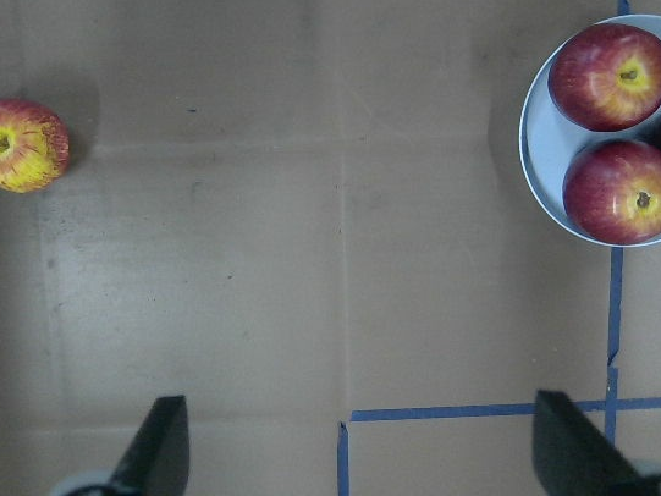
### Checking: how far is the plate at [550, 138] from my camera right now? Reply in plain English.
The camera sees the plate at [550, 138] at a depth of 0.460 meters.

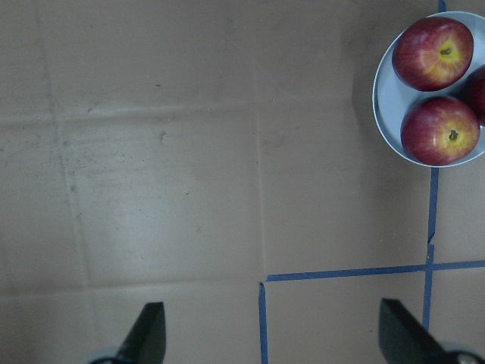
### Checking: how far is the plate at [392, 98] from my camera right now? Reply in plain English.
The camera sees the plate at [392, 98] at a depth of 0.436 meters.

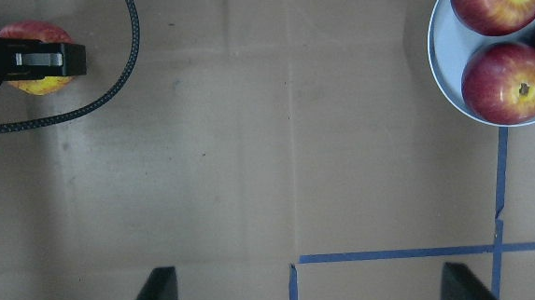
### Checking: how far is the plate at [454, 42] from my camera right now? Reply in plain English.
The camera sees the plate at [454, 42] at a depth of 0.450 meters.

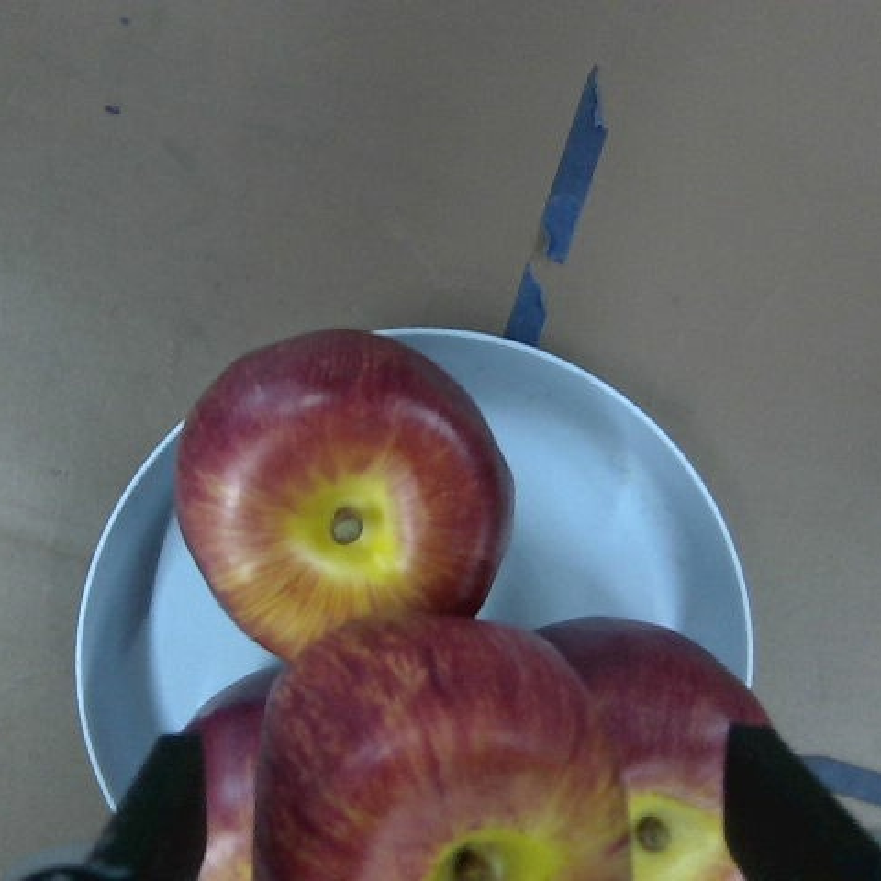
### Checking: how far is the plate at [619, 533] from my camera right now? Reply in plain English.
The camera sees the plate at [619, 533] at a depth of 0.238 meters.

